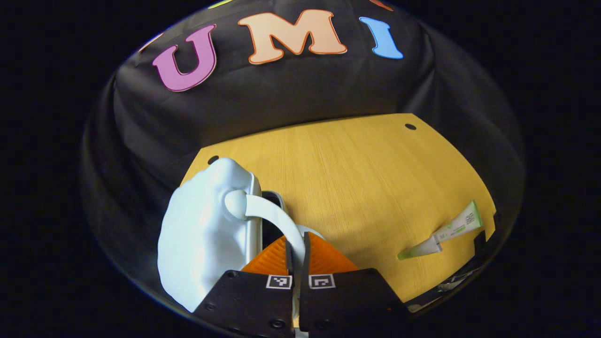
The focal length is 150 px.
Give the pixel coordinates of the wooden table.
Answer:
(357, 178)

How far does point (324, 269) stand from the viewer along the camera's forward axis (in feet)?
0.242

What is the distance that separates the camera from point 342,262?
0.263 ft

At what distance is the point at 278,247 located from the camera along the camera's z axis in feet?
0.328

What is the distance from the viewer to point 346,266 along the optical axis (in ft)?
0.244
